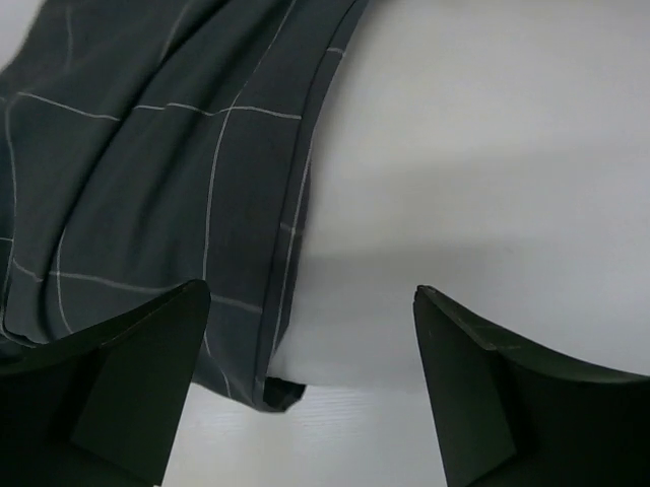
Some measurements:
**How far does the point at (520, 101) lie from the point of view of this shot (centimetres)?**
21 centimetres.

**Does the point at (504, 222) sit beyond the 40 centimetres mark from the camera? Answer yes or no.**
No.

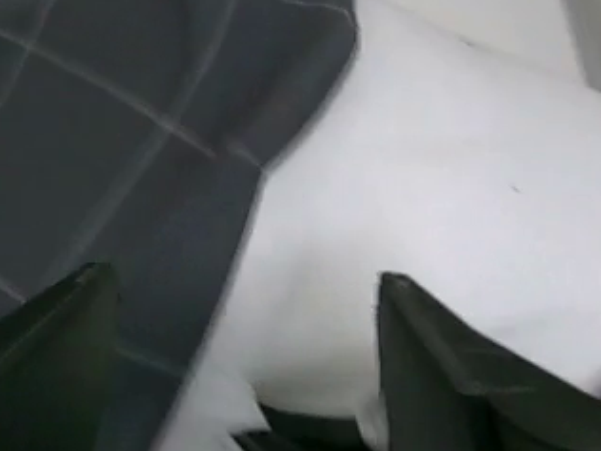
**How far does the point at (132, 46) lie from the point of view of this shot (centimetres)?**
34 centimetres.

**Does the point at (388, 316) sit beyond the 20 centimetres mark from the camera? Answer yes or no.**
No.

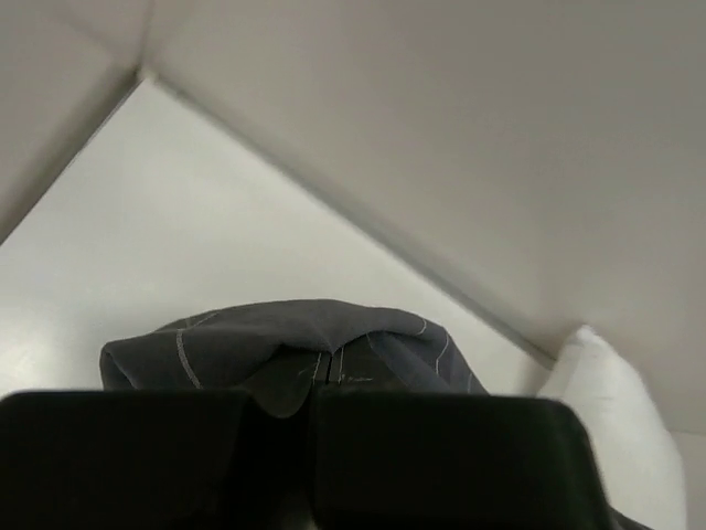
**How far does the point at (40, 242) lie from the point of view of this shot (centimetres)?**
41 centimetres.

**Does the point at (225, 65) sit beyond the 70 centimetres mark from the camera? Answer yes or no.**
No.

